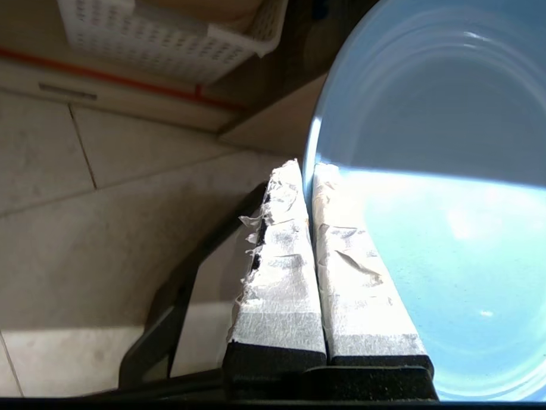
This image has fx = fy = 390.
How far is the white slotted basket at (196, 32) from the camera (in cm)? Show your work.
True span ≈ 27.6 cm
Edges: (66, 32), (280, 32)
Span in pixels = 280 − 66 = 214 px
Distance from the camera = focal length × true span ÷ span in pixels = 390 × 27.6 ÷ 214 = 50.3 cm
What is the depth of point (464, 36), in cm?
15.9
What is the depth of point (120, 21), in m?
0.427
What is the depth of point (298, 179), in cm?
11.2
